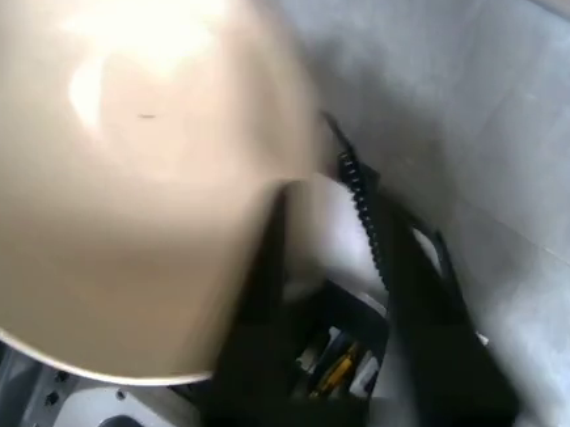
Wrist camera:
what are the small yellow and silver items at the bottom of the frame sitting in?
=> A black container
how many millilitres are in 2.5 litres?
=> There are 2500 millilitres in 2.5 litres.
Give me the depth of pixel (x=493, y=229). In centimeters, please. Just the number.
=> 63
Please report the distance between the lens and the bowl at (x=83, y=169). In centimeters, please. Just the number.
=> 17
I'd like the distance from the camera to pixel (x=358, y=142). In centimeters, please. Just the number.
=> 68
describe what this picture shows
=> A blurry wrist-camera view with a large cream bowl-like object on the left, dark gripper fingers at the bottom, a black container holding small items, and a grey surface on the right.
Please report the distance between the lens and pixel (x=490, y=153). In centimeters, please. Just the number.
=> 62
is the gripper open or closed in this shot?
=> Looks open
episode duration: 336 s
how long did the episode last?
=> The episode lasted 336 s.
